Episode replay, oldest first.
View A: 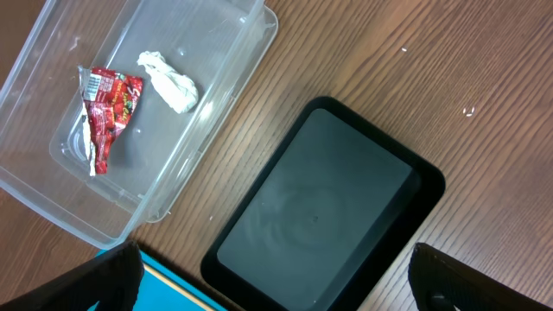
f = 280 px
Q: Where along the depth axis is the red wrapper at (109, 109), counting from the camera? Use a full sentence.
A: From the viewpoint of this photo, the red wrapper at (109, 109) is 13.8 inches away.
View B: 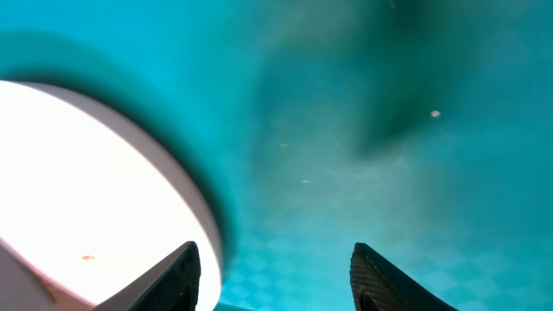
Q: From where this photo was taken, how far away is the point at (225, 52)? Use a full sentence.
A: The point at (225, 52) appears at a camera distance of 4.2 inches.
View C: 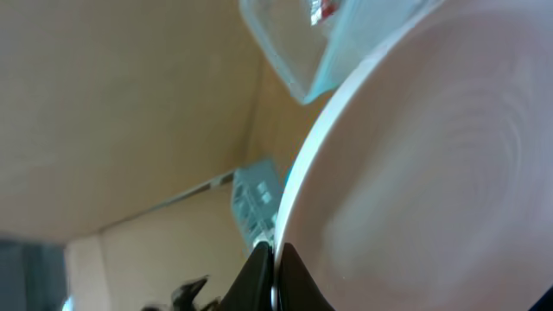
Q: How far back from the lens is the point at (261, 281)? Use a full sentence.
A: Looking through the camera, the point at (261, 281) is about 2.6 inches away.
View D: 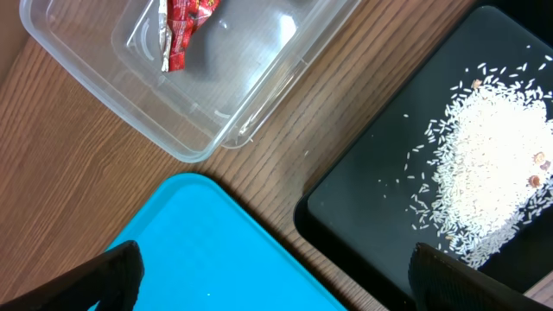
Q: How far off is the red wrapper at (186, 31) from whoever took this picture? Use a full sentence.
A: Measured from the camera, the red wrapper at (186, 31) is 10.1 inches away.
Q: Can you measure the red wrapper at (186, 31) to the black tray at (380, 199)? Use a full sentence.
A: The 3D distance between the red wrapper at (186, 31) and the black tray at (380, 199) comes to 9.6 inches.
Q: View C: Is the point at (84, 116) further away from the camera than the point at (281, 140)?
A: No
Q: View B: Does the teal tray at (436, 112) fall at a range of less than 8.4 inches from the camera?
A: Yes
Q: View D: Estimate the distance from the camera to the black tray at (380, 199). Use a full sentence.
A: The z-distance from the camera to the black tray at (380, 199) is 11.0 inches.
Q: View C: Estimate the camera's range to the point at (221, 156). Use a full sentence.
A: The image puts the point at (221, 156) at a depth of 40.6 inches.
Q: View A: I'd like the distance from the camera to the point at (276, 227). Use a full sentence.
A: The estimated depth of the point at (276, 227) from the camera is 14.6 inches.
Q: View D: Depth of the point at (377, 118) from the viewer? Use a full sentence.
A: The point at (377, 118) lies at roughly 10.6 inches from the camera.
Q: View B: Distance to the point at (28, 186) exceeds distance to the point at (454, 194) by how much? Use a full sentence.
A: The depth gap between the point at (454, 194) and the farther point at (28, 186) is 2.7 inches.
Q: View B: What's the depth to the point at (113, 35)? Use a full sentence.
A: As far as I can tell, the point at (113, 35) is 4.6 inches from the camera.
